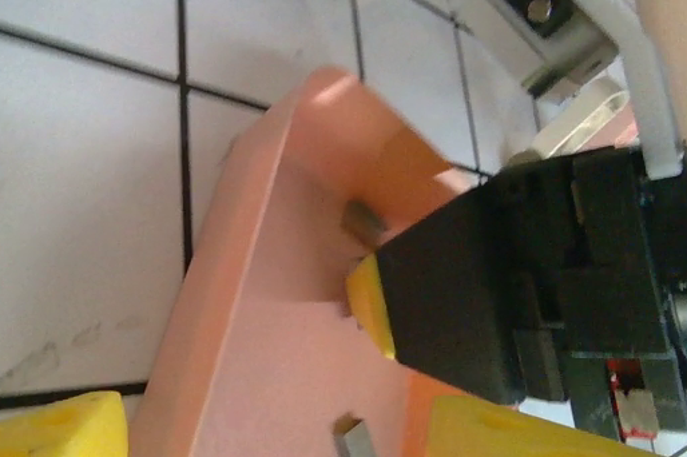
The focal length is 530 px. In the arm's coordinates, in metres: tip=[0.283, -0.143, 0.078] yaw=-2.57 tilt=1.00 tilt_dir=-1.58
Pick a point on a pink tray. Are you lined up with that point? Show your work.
Pink tray: pixel (263, 361)
Where the gripper would land if lowered vertically: (189, 416)
Error right in the image ≈ 0.052 m
Error up in the image ≈ 0.016 m
Image right, in the arm's axes = (cos(yaw), sin(yaw)) = (cos(-2.57), sin(-2.57)) = (-0.841, -0.541)
Image up, in the arm's axes = (-sin(yaw), cos(yaw)) = (0.541, -0.841)
Move = error right · image right + error up · image up = 0.052 · (-0.841, -0.541) + 0.016 · (0.541, -0.841) = (-0.035, -0.042) m
Target = tip + move = (0.283, -0.143) + (-0.035, -0.042) = (0.248, -0.185) m
Length of the move = √((-0.035)² + (-0.042)²) = 0.055 m
Lined up (within 0.02 m)? 0.055 ≥ 0.02, so no
